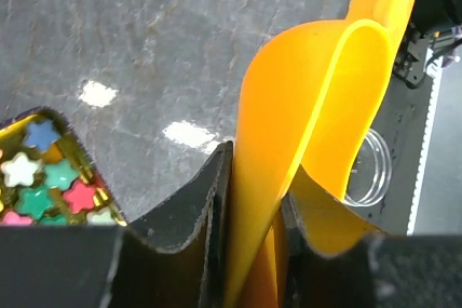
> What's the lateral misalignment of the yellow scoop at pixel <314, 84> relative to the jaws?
right 1.7 centimeters
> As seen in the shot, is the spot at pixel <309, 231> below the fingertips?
yes
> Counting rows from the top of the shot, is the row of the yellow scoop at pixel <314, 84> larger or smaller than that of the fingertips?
smaller
